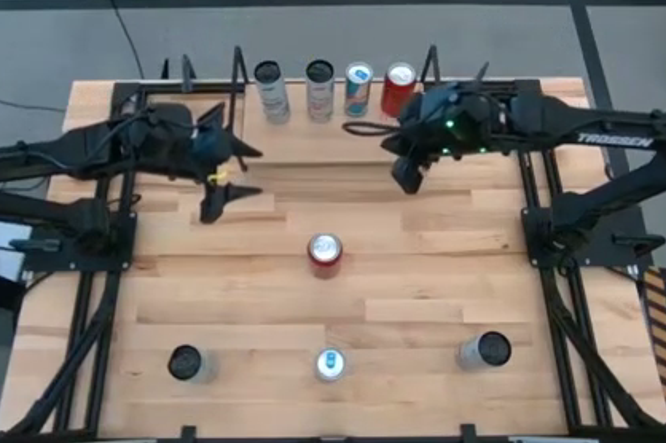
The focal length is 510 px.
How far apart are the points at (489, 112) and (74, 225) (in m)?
0.71
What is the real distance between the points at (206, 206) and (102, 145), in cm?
16.6
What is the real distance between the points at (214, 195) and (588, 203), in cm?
62.7
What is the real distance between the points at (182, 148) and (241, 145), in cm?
10.6
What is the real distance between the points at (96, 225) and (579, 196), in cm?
85.7
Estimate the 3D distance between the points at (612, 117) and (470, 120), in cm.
18.4
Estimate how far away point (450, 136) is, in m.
0.74
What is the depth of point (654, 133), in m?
0.65
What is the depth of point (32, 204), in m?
0.83
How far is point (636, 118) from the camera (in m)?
0.66
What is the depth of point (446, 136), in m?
0.74
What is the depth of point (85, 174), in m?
0.71
